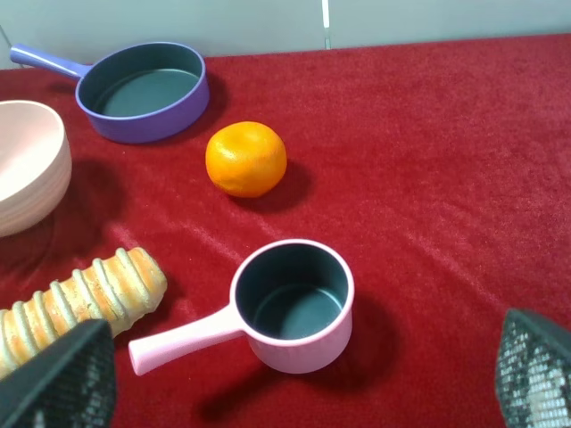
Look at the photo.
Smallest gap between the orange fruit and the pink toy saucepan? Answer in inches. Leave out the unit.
3.4

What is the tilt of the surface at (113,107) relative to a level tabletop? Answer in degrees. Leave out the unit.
0

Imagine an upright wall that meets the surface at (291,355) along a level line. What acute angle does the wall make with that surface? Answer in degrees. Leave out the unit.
6

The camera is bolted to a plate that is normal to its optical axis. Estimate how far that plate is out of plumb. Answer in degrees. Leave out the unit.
49

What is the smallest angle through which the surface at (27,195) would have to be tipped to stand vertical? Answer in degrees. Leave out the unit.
11

